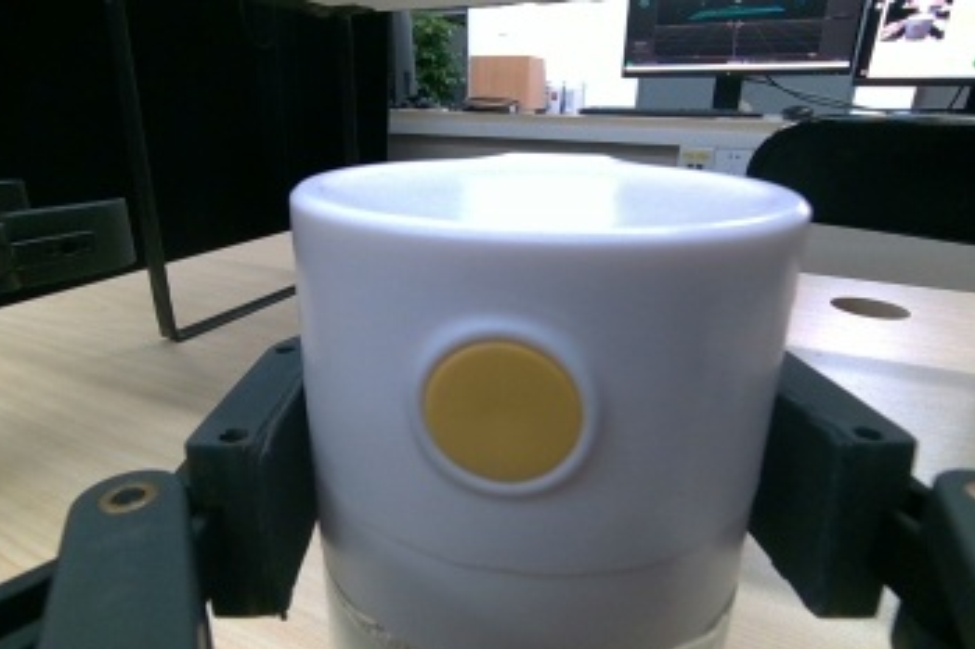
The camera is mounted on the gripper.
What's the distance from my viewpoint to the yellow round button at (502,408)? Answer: Close to 0.060m.
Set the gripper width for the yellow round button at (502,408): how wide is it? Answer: 0.016m wide.
